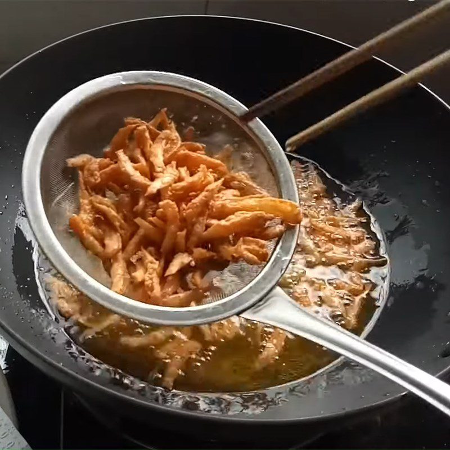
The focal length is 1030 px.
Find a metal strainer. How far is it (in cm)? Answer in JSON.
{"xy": [92, 136], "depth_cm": 55.8}
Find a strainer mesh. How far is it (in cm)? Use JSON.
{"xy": [101, 131], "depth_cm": 56.2}
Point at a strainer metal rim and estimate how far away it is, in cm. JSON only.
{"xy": [94, 284], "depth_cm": 48.2}
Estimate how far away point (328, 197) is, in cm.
59.4
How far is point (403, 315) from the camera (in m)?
0.54
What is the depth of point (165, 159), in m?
0.53
